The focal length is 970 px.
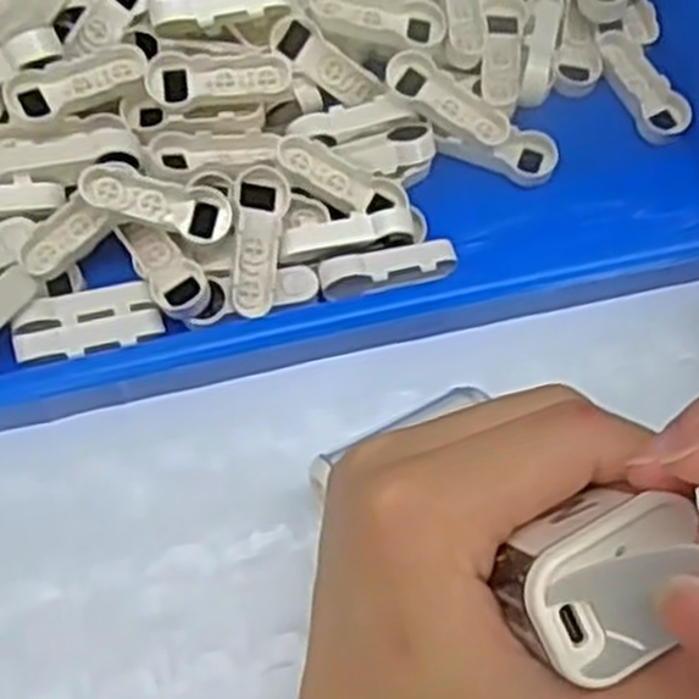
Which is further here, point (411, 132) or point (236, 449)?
point (411, 132)

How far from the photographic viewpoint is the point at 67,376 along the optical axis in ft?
1.13

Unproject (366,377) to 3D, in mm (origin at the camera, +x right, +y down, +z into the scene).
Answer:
(7, 11, 350)

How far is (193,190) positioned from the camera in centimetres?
34.7

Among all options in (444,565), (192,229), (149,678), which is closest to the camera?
(444,565)

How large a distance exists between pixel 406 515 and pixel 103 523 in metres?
0.17

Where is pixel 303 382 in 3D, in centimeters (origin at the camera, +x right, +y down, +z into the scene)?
(-1.6, 1.3, 35.1)

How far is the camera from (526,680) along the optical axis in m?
0.19

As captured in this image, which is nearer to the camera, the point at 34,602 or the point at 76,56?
the point at 34,602

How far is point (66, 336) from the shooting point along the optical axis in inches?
13.50

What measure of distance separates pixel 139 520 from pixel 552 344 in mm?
159

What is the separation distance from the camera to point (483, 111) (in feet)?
1.22

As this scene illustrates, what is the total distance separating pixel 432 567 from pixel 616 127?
254 mm

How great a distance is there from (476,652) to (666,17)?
0.30 m

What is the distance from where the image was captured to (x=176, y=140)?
0.36 metres

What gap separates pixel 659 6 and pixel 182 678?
12.39 inches

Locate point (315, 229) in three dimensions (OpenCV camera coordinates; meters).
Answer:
(-0.011, -0.041, 0.349)

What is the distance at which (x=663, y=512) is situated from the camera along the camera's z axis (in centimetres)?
18.2

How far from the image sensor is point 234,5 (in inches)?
14.23

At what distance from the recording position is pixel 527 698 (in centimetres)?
18.5

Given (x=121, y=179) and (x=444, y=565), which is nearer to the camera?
(x=444, y=565)

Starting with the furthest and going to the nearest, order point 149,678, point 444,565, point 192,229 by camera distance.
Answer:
1. point 192,229
2. point 149,678
3. point 444,565

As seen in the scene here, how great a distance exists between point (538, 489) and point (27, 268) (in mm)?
217
